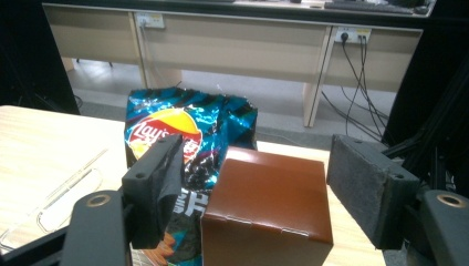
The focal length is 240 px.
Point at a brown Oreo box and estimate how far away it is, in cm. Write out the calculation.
Position in the image: (266, 218)
Endpoints: (207, 206), (327, 206)
Span in pixels = 327 − 207 = 120 px
Physical span ≈ 5.0 cm
Depth = focal length × physical span ÷ span in pixels = 240 × 5.0 ÷ 120 = 10.0 cm
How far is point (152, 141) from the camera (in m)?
0.203
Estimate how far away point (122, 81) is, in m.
2.169
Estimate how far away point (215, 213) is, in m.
0.097
